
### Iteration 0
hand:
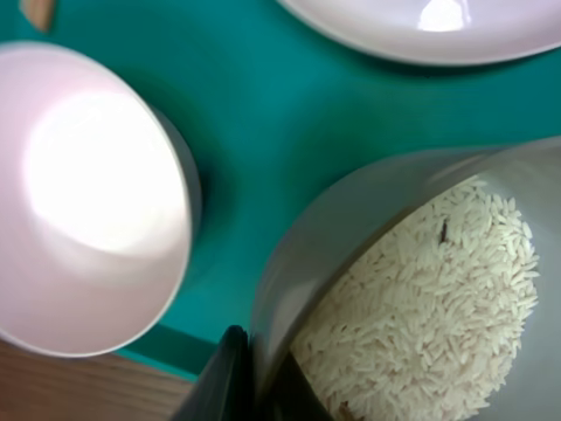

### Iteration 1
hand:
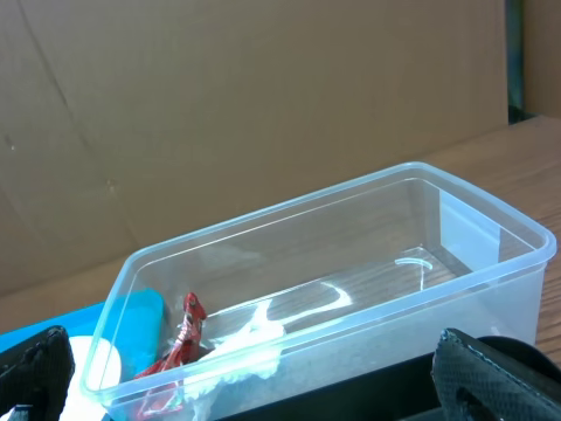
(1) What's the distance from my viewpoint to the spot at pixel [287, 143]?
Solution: around 610 mm
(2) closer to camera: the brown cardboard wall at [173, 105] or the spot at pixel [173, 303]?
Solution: the spot at pixel [173, 303]
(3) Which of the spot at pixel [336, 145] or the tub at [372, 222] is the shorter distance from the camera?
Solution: the tub at [372, 222]
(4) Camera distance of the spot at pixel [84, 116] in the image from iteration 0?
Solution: around 165 mm
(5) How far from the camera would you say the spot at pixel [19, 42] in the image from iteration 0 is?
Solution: around 171 mm
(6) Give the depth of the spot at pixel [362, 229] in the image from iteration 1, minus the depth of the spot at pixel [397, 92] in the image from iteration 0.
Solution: 253 mm
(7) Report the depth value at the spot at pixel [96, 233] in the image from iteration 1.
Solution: around 602 mm
